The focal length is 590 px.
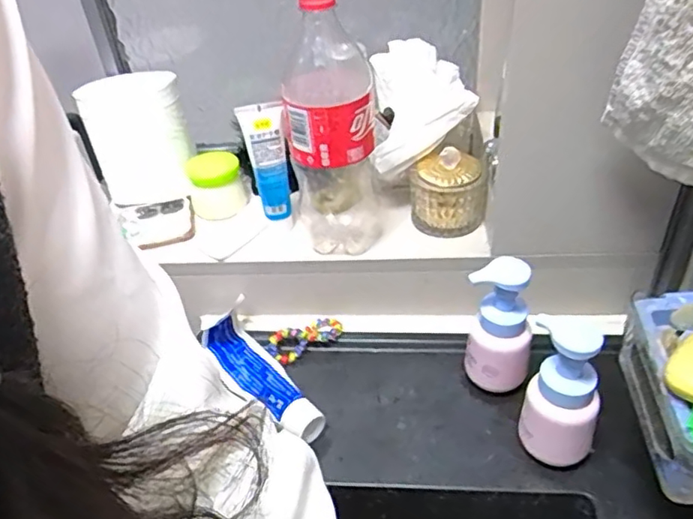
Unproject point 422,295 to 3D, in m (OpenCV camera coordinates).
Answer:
(0.077, 0.037, 0.598)

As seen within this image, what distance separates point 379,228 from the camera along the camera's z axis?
2.020 feet

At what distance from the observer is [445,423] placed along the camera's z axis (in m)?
0.543

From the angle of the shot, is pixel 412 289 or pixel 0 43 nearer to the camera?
pixel 0 43

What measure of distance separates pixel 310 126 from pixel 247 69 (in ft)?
0.768

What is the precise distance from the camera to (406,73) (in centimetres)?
62.2

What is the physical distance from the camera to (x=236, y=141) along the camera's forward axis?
2.443 feet

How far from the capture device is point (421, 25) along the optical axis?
0.647 m

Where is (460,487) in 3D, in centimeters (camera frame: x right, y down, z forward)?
(9.5, 18.9, 49.0)

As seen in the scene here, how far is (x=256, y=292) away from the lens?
2.038 ft

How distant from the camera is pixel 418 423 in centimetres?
53.5

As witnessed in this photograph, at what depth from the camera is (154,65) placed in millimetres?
693

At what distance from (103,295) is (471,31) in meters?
0.543

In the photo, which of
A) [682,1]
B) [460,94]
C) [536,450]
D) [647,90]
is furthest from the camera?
[460,94]

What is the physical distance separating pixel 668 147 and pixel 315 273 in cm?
33.5

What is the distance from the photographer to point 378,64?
2.079ft

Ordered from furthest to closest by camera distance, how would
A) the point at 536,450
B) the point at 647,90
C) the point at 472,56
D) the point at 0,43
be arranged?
the point at 472,56, the point at 536,450, the point at 647,90, the point at 0,43

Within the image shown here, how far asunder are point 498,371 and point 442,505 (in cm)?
12.4

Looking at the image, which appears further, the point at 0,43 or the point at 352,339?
the point at 352,339

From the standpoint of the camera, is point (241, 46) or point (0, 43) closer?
point (0, 43)

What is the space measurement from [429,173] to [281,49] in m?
0.227

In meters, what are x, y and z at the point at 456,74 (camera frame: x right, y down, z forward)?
(0.117, -0.197, 0.626)

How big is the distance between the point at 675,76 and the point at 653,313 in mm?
171
